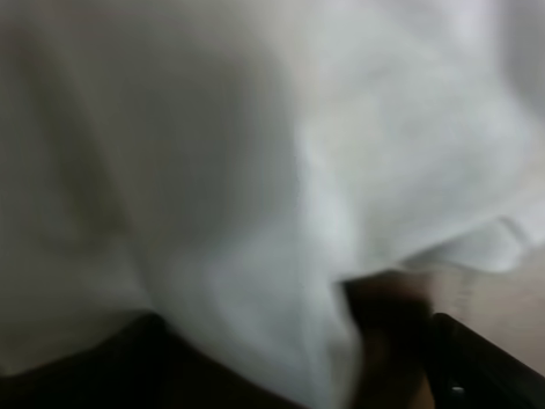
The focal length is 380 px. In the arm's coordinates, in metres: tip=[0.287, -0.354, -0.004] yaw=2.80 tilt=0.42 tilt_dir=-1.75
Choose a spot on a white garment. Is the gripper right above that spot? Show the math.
White garment: at (205, 150)
Where the gripper would land: (292, 334)
Gap right in the image ≈ -0.021 m
Gap up in the image ≈ 0.045 m
Image right, in the arm's axes = (cos(yaw), sin(yaw)) = (cos(2.80), sin(2.80)) = (-0.942, 0.335)
Image up, in the arm's axes = (-sin(yaw), cos(yaw)) = (-0.335, -0.942)
Move = gap right * image right + gap up * image up = -0.021 * (-0.942, 0.335) + 0.045 * (-0.335, -0.942) = (0.005, -0.049) m
New position = tip + move = (0.287, -0.354) + (0.005, -0.049) = (0.292, -0.403) m
Distance to move = sqrt(0.005^2 + (-0.049)^2) = 0.049 m
Lined up (within 0.02 m)? 0.049 >= 0.02, so no
